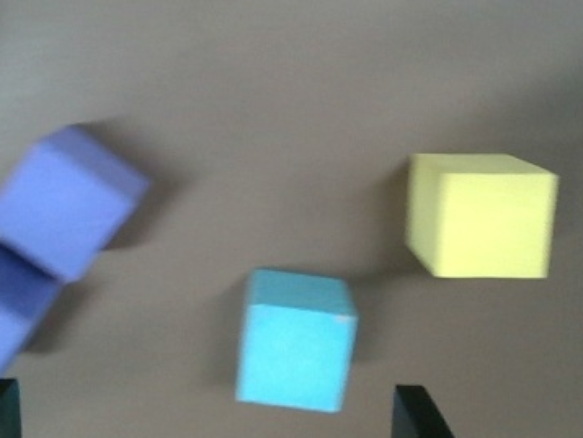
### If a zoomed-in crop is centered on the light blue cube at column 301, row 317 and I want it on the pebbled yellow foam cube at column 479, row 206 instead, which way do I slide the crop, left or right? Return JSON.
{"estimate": "right"}

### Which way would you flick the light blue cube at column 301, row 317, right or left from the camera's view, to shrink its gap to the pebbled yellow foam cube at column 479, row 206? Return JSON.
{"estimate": "right"}

